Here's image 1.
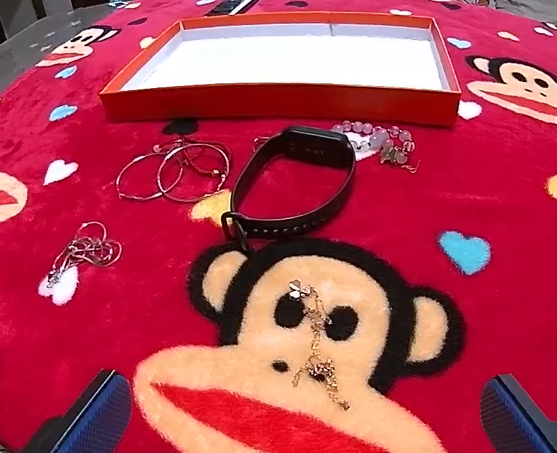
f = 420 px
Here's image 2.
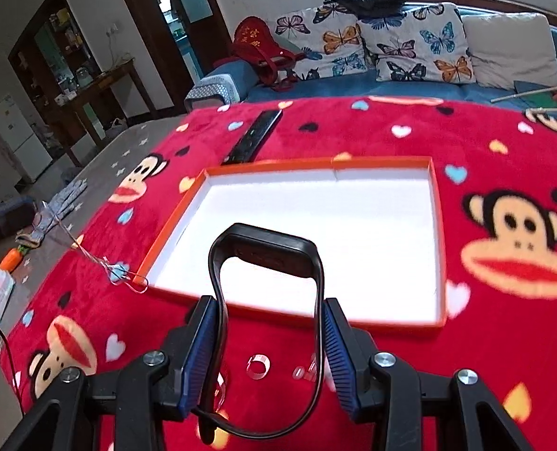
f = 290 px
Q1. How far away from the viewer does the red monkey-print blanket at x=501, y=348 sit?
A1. 0.158 m

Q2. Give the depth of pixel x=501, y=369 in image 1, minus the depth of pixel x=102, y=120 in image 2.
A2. -2.662 m

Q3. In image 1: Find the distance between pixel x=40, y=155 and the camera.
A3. 0.317 m

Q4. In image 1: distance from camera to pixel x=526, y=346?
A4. 0.165 m

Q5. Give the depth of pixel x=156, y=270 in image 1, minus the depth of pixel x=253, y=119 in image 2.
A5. -0.296 m

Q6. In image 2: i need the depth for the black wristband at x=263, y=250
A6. 0.123 m

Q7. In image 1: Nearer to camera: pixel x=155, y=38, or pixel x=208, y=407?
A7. Pixel x=208, y=407

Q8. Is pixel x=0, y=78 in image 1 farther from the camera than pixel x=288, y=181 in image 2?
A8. Yes

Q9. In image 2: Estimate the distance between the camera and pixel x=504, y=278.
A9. 0.194 m

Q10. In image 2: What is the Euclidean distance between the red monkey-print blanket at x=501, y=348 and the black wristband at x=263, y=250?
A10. 0.201 m

